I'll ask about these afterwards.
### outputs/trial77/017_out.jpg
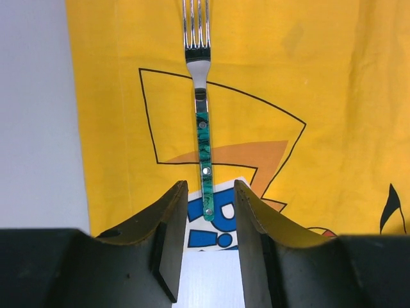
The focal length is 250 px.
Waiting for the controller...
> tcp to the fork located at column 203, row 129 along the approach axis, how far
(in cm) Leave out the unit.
9.2
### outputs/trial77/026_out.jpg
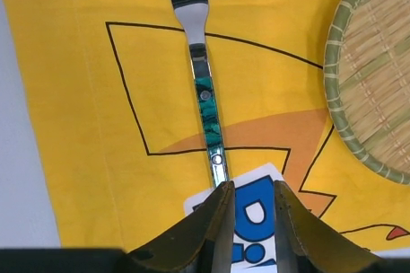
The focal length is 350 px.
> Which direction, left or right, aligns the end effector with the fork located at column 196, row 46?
left
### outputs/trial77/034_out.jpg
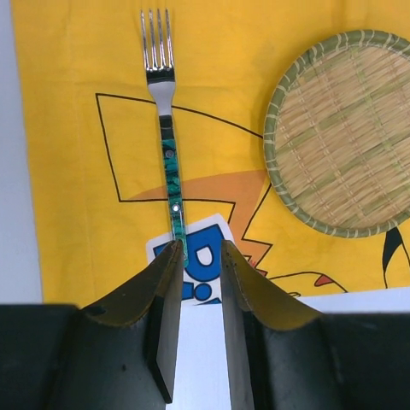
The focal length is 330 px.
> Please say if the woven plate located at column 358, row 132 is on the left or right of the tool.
right
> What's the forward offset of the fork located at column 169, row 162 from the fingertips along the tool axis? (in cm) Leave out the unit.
12.9
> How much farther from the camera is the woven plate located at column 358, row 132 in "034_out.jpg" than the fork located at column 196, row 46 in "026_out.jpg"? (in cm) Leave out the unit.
7.1
